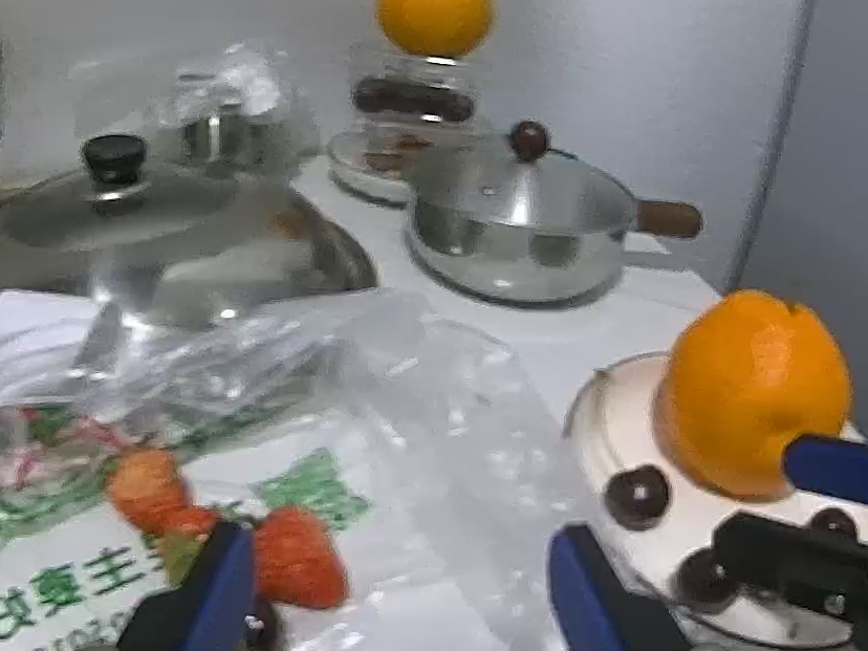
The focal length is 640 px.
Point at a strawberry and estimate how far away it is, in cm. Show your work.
Location: (299, 555)
Endpoints: (295, 506), (305, 609)
Size in the image = sqrt((305 - 295)^2 + (609 - 506)^2) = 103 px
True size ≈ 3.8 cm
Depth = focal length * true size / size in the image = 640 * 3.8 / 103 = 23.6 cm
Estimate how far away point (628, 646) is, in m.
0.081
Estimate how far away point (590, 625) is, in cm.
9.3
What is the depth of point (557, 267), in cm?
39.2
